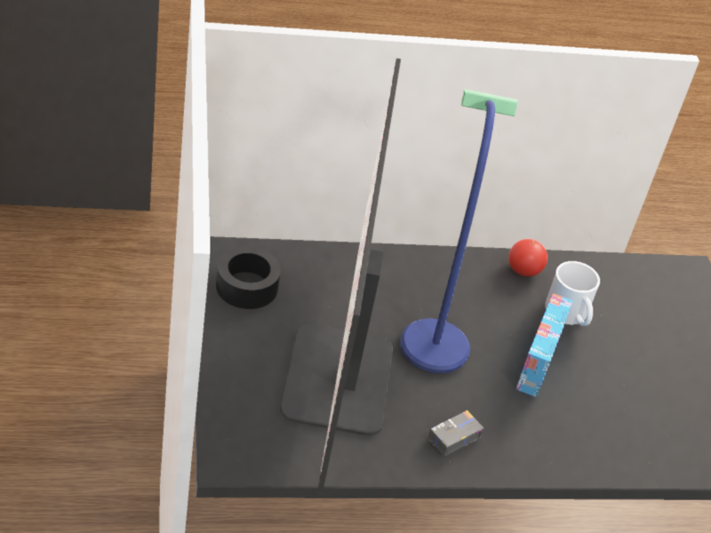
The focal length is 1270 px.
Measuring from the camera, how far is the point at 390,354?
2.202 meters

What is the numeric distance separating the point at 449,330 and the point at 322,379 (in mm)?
261

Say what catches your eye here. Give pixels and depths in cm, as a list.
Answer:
- monitor (327, 341): 220.2 cm

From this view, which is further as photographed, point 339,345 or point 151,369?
point 151,369

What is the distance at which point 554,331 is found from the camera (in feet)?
7.151

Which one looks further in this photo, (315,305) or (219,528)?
(219,528)

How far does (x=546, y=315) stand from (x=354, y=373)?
36.0cm

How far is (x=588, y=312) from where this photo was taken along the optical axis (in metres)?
2.272

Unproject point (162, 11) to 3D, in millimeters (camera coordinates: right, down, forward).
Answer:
(-652, -858, 4295)

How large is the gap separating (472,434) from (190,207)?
0.637m

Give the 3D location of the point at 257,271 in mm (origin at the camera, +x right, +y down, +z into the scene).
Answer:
(-178, 9, 2305)

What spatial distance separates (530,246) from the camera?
2.374 m

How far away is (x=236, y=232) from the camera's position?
2.835 metres

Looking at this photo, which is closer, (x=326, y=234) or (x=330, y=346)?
(x=330, y=346)

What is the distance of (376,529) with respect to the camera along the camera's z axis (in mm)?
2899

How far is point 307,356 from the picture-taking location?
2.169 meters

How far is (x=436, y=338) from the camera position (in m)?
2.211

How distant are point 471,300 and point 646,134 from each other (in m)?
0.681
